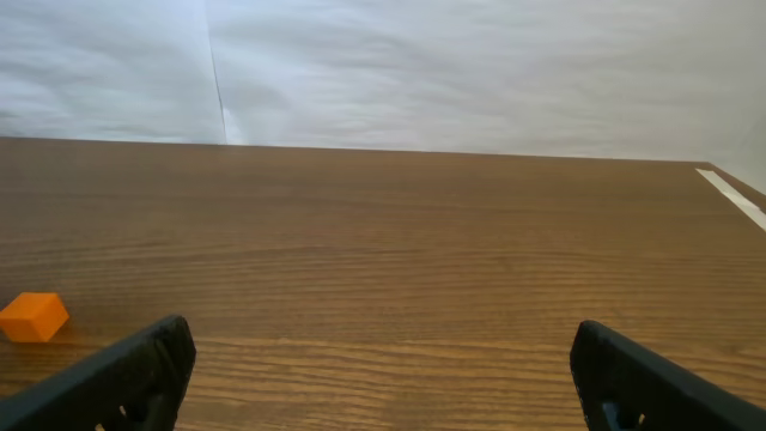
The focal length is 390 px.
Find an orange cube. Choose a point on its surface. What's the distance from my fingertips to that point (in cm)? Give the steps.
Where the fingertips would meet: pixel (382, 340), depth ≈ 9.9 cm
Orange cube: pixel (34, 317), depth ≈ 28.7 cm
Ahead = object depth - fingertip depth = 28.7 - 9.9 = 18.8 cm
Right of the fingertips ≈ -25.6 cm
Down from the fingertips ≈ 4.2 cm
Total distance = √(ahead² + right² + down²) = √(18.8² + (-25.6)² + 4.2²) = 32.0 cm
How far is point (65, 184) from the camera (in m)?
0.502
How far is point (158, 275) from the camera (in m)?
0.366
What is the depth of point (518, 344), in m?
0.316
